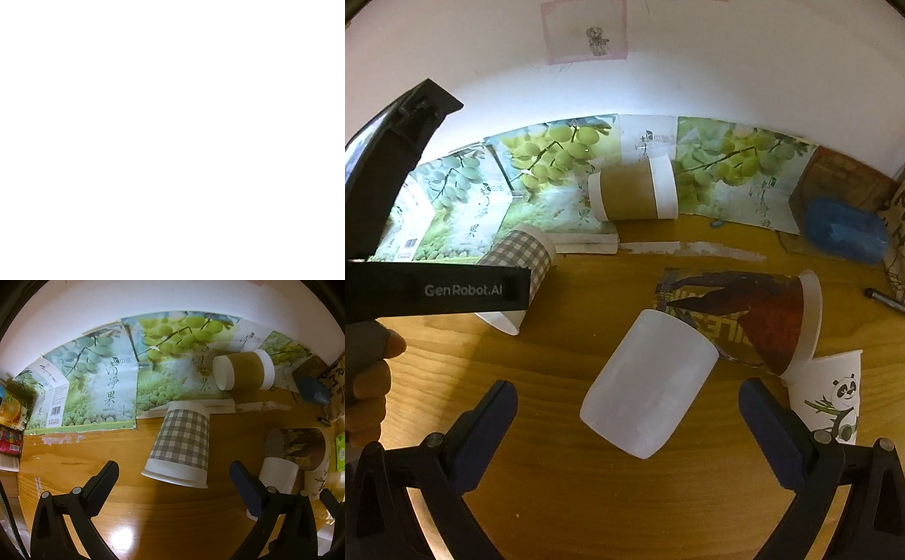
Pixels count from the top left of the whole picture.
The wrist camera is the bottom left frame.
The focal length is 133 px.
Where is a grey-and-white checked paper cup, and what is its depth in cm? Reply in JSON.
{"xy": [181, 443], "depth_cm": 11.5}
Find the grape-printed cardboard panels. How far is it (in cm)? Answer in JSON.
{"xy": [101, 388], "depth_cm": 19.5}
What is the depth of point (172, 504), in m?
0.15
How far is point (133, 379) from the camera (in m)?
0.20
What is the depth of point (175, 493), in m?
0.16
